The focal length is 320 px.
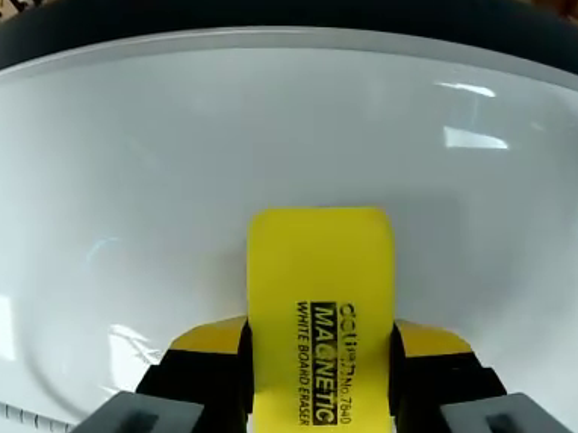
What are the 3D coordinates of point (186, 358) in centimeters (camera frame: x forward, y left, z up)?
(8.0, 2.9, -4.0)

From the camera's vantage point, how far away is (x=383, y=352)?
92 mm

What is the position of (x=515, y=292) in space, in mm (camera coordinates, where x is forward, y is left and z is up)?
(125, -109, -41)

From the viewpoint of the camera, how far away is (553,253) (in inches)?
5.02

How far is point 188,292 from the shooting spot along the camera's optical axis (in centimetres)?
13.1

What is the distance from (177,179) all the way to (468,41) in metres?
0.18

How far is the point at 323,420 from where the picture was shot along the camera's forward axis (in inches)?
3.51

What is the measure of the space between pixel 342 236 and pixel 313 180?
44 mm

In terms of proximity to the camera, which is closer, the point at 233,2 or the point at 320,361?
the point at 320,361

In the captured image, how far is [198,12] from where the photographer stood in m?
0.16

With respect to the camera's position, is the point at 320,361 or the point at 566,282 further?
the point at 566,282

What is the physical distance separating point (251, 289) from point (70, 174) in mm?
122

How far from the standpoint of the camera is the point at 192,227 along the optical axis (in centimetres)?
13.5

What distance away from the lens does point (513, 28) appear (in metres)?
0.15

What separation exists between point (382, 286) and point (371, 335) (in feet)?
0.05

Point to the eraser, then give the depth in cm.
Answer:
(316,283), 9.7 cm

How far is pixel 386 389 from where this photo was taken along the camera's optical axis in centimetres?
8.9
